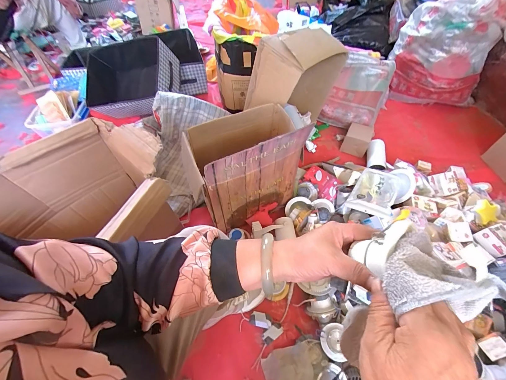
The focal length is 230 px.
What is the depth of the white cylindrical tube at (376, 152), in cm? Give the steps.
Edges: (375, 139), (376, 169)
Physical size ≈ 13.5 cm
Size in pixels = sqrt((376 - 375)^2 + (169 - 139)^2) = 30 px
Depth = focal length * physical size / size in pixels = 230 * 13.5 / 30 = 103.5 cm
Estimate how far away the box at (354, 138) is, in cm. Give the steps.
Edges: (364, 125), (350, 155)
Physical size ≈ 15.4 cm
Size in pixels = sqrt((364 - 350)^2 + (155 - 125)^2) = 33 px
Depth = focal length * physical size / size in pixels = 230 * 15.4 / 33 = 107.3 cm
